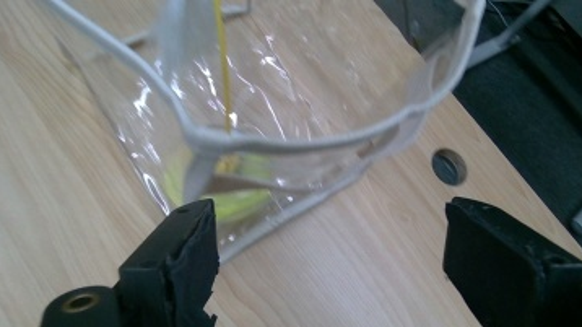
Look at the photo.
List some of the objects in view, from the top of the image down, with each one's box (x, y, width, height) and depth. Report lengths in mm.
1. yellow stick: [215, 0, 17, 133]; 395 mm
2. white frame clear container: [41, 0, 443, 262]; 402 mm
3. yellow-green round object: [164, 155, 106, 70]; 332 mm

